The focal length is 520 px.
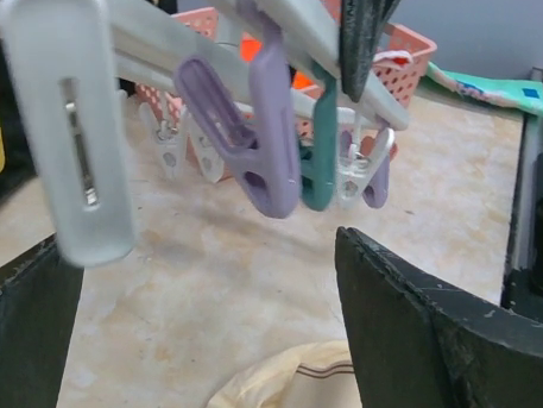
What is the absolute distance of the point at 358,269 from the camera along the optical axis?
13.0 cm

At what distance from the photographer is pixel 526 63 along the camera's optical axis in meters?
0.735

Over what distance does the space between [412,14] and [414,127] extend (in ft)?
0.753

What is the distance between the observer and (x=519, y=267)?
0.457 meters

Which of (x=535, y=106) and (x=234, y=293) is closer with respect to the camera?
(x=234, y=293)

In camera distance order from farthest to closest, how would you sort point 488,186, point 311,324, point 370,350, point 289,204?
point 488,186 > point 311,324 > point 289,204 > point 370,350

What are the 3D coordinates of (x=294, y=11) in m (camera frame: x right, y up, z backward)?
(0.005, 0.046, -0.122)

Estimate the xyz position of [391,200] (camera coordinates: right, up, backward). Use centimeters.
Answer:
(11.2, 0.4, -50.9)

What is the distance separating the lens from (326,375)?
1.041ft

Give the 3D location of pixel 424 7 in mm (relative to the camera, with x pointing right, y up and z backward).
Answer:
(211, 273, -728)

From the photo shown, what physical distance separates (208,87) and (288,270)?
0.301m

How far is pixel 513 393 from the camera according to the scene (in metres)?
0.068

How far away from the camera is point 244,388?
33.8cm

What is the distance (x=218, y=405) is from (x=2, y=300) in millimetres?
272

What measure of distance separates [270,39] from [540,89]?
63.9 centimetres

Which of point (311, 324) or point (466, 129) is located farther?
point (466, 129)

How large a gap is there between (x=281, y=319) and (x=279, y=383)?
0.060 metres

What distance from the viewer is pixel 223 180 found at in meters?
0.502

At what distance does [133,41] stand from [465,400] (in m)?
0.129

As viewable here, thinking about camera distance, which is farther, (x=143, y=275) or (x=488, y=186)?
(x=488, y=186)

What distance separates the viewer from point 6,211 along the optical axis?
44.1 centimetres

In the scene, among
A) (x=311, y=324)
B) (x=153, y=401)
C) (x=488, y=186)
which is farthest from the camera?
(x=488, y=186)

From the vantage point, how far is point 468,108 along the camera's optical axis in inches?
25.30
